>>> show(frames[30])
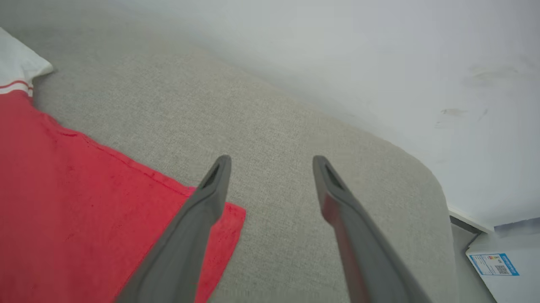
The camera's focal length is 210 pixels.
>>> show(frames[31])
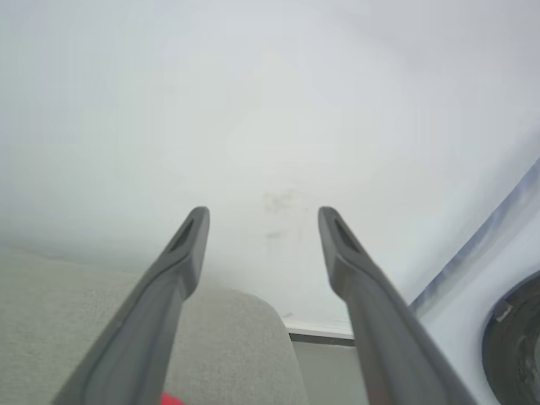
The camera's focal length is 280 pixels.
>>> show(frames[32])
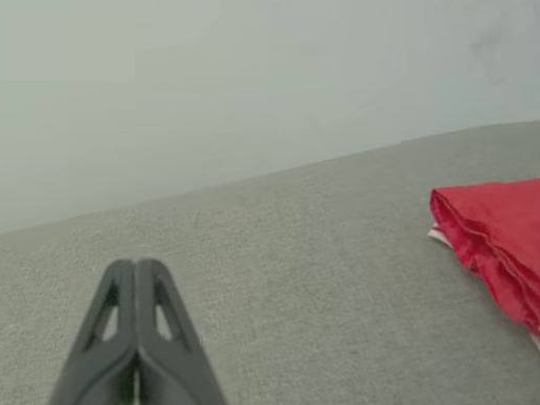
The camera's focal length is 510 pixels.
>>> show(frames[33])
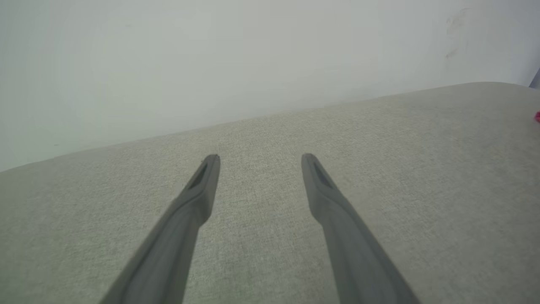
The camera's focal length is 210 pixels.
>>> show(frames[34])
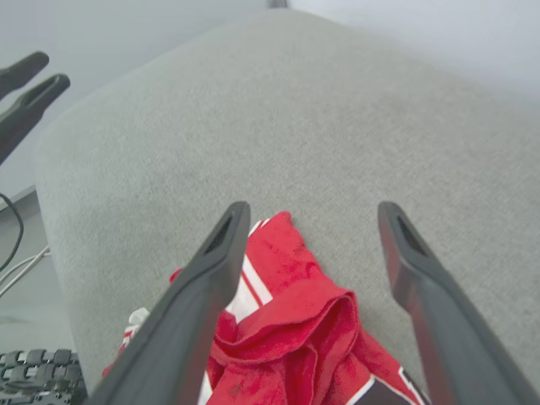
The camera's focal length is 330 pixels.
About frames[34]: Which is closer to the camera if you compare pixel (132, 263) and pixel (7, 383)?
pixel (132, 263)

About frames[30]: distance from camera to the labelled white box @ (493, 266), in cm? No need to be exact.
66

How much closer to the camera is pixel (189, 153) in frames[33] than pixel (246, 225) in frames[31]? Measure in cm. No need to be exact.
31

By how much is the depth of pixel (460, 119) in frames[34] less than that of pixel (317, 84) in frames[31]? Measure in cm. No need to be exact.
13

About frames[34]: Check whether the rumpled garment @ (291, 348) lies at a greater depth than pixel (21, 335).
nope

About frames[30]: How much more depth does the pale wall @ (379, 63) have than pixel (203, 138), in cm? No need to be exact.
17

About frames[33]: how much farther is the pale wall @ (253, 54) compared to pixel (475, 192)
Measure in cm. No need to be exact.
30

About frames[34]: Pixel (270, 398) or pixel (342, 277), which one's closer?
pixel (270, 398)

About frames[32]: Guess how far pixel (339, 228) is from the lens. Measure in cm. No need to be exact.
37

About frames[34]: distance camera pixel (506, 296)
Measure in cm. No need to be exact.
21

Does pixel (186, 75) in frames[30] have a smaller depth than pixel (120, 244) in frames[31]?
yep

